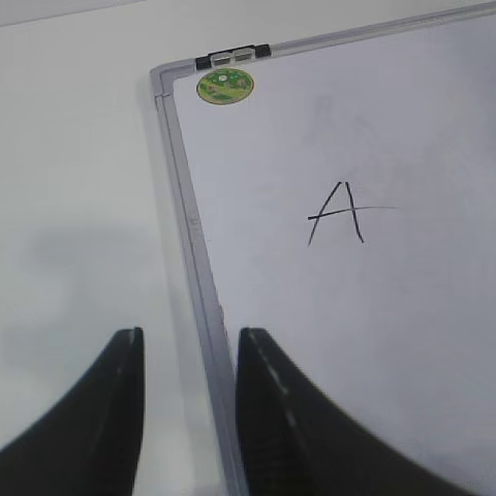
**how much sideways and how much vertical for the gripper to target the round green sticker at (223, 85)
Answer in metres. Positive means left and down.**
(-0.037, -0.031)

**gripper pushed 0.8 metres where it points... still short of the round green sticker at (223, 85)? Write 1 for yes and 0 for no.**
0

